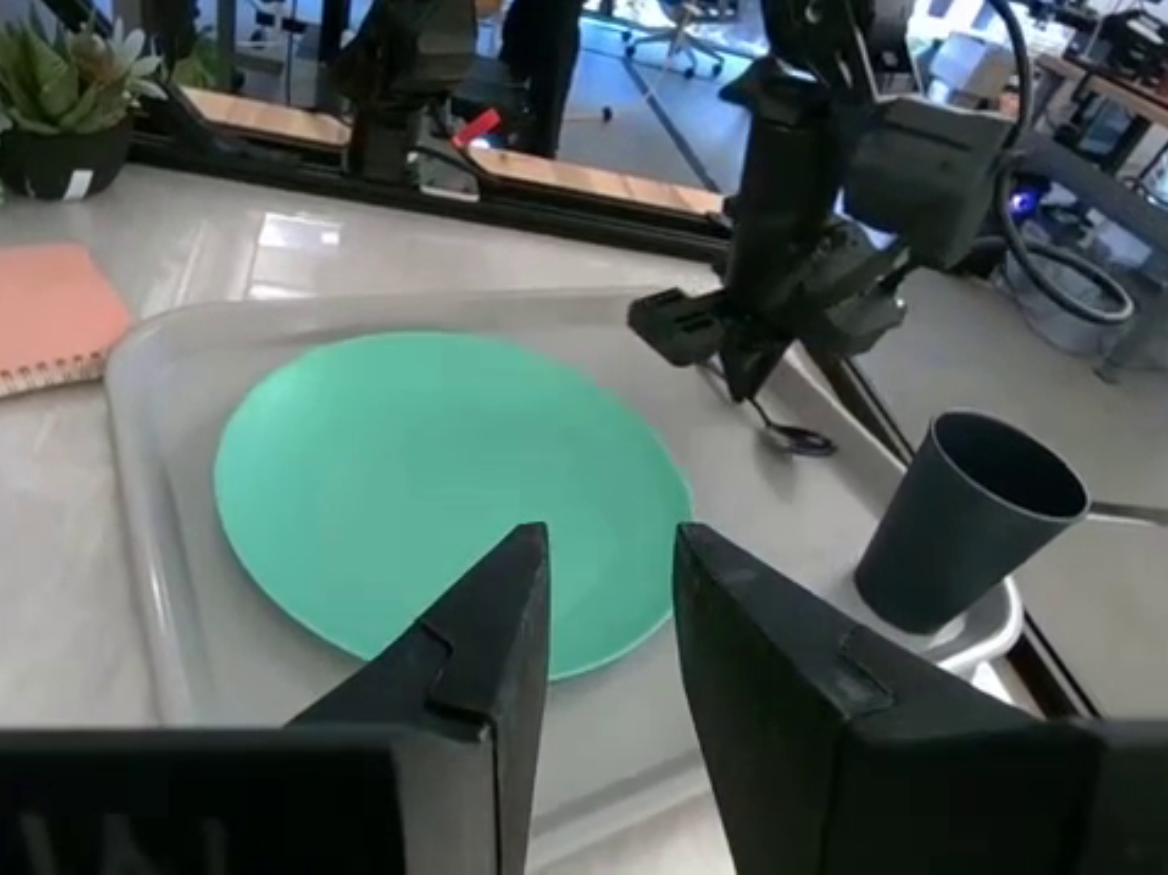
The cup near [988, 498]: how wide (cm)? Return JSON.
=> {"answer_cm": 7.1}
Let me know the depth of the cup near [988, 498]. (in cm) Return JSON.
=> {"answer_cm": 36.3}
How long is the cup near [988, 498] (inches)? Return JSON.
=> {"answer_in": 4.7}
